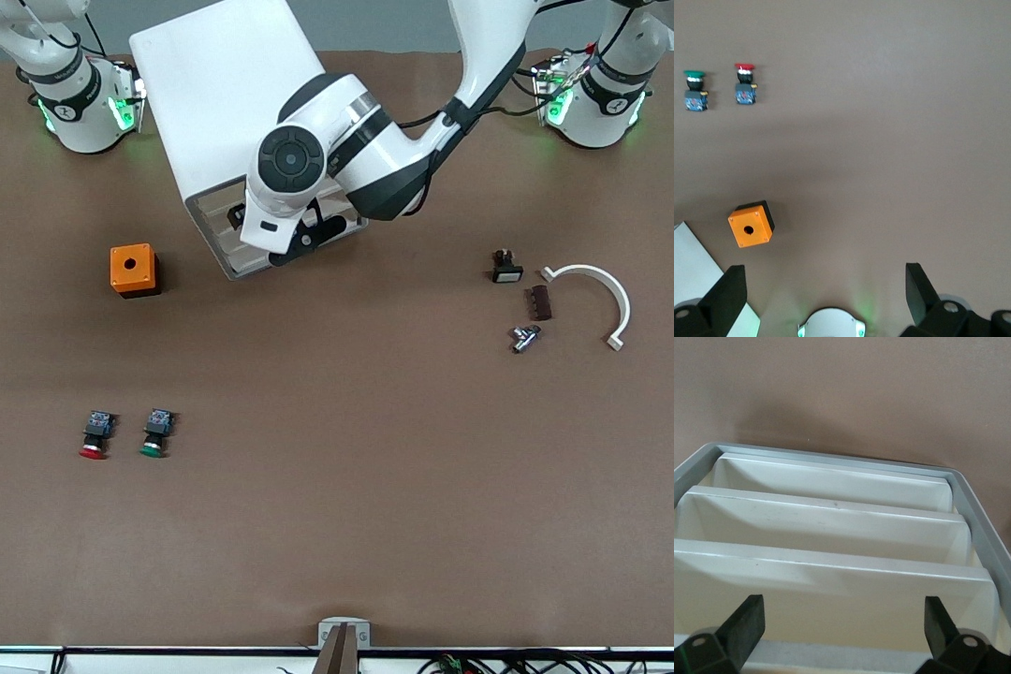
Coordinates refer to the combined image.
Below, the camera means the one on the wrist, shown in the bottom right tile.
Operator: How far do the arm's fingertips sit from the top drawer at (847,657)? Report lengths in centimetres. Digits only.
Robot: 2.7
